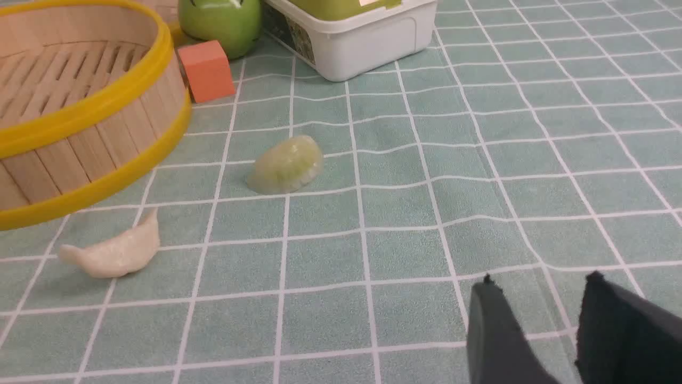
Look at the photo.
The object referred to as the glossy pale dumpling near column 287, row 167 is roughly 5.4 cm long.
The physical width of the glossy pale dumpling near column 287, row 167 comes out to 3.2 cm.
